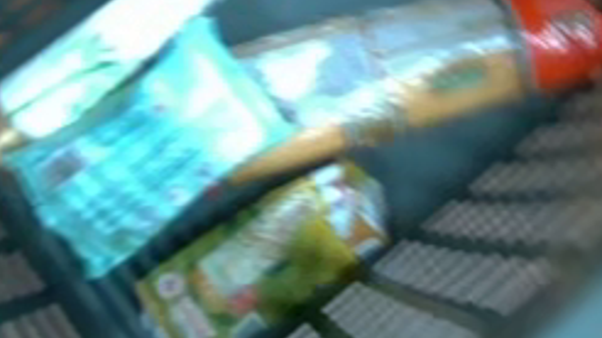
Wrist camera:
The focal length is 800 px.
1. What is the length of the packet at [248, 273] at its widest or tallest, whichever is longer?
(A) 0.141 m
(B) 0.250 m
(A) 0.141 m
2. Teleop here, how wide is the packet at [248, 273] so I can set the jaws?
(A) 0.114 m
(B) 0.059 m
(B) 0.059 m
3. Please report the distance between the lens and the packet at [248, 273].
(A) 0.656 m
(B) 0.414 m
(B) 0.414 m
